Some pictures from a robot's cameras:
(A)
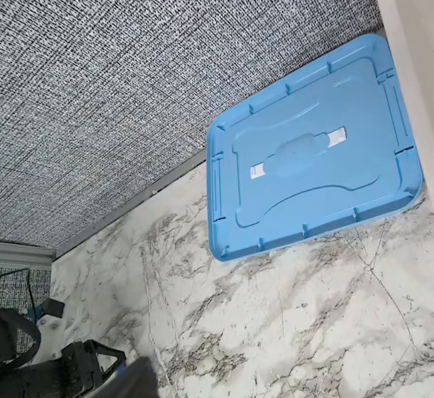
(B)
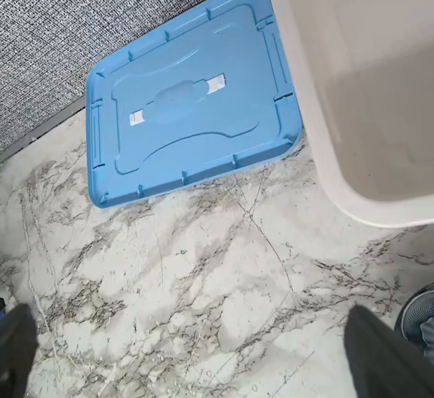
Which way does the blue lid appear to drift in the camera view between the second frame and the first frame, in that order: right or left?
Right.
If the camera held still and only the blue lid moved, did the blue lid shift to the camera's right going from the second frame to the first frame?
Yes.
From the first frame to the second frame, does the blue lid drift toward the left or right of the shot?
Left.
